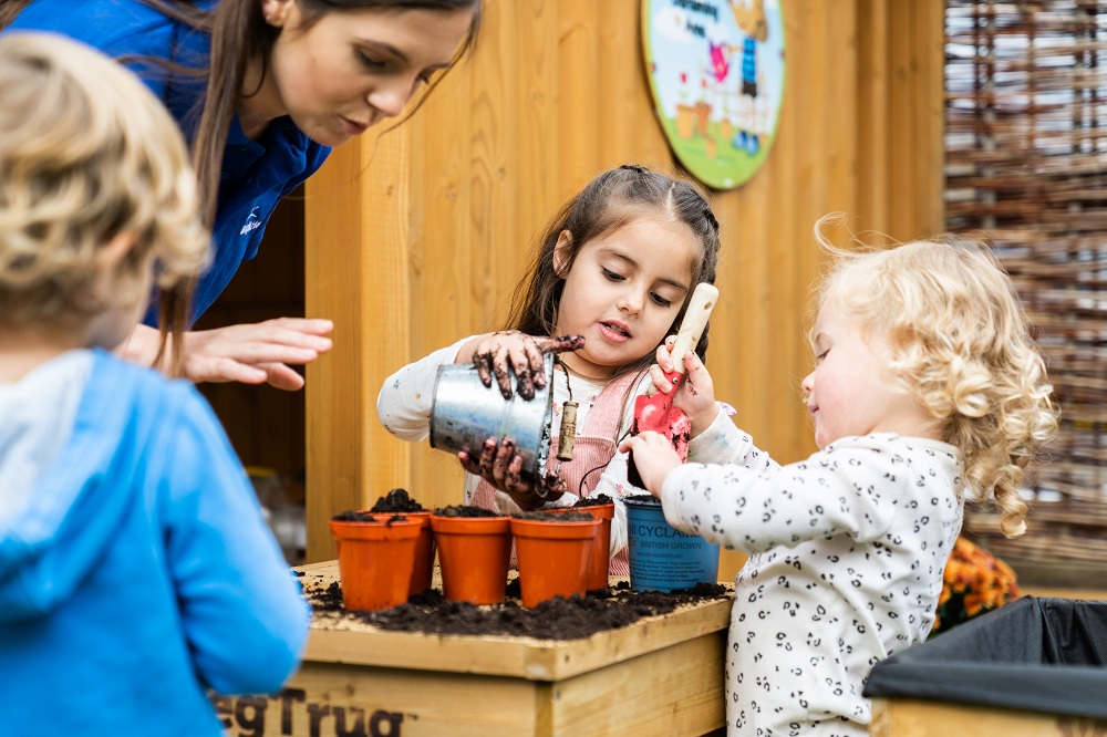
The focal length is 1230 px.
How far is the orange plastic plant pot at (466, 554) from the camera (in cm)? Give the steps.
Edges: (472, 517), (472, 604)
Real size: about 9.6 cm
Size in the image = 604 - 517 = 87 px
Distance from the camera = focal length * real size / size in the image = 1230 * 9.6 / 87 = 135.7 cm
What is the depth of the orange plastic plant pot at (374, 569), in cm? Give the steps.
Edges: (374, 516), (374, 611)
Real size: about 10.1 cm
Size in the image = 611 - 516 = 95 px
Distance from the camera = focal length * real size / size in the image = 1230 * 10.1 / 95 = 130.8 cm
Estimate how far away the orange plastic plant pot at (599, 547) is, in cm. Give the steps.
Edges: (589, 503), (589, 591)
Real size: about 10.6 cm
Size in the image = 591 - 503 = 88 px
Distance from the camera = focal length * real size / size in the image = 1230 * 10.6 / 88 = 148.2 cm
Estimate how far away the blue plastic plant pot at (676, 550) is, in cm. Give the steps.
Edges: (651, 495), (651, 591)
Real size: about 12.0 cm
Size in the image = 591 - 495 = 96 px
Distance from the camera = focal length * real size / size in the image = 1230 * 12.0 / 96 = 153.8 cm
